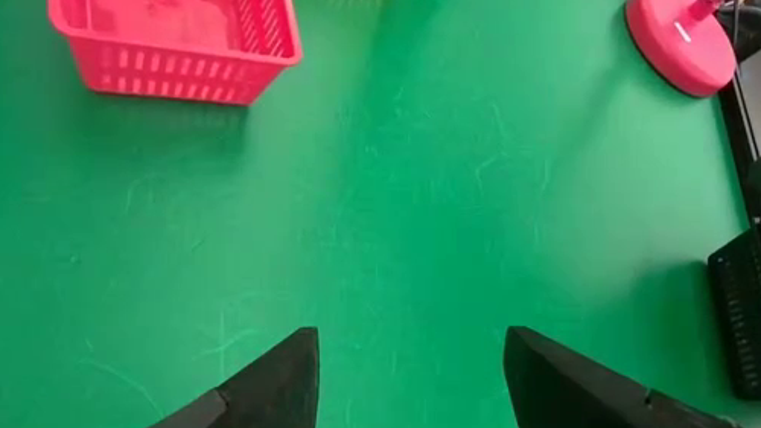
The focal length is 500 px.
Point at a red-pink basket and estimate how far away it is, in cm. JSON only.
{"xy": [157, 46], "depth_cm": 22.4}
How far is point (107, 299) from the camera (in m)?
0.230
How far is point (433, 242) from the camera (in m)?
0.322
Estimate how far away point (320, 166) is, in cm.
30.6
